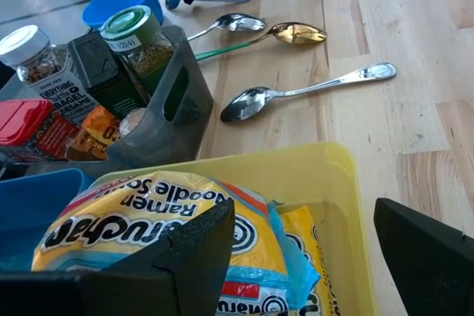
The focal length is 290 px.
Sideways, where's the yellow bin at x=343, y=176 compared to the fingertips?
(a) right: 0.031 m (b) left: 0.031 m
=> a
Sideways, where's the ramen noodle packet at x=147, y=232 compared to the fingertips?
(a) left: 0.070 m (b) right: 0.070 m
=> a
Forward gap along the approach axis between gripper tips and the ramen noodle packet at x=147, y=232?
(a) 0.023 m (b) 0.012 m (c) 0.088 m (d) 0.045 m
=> b
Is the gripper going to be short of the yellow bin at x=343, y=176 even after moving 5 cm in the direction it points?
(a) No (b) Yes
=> b
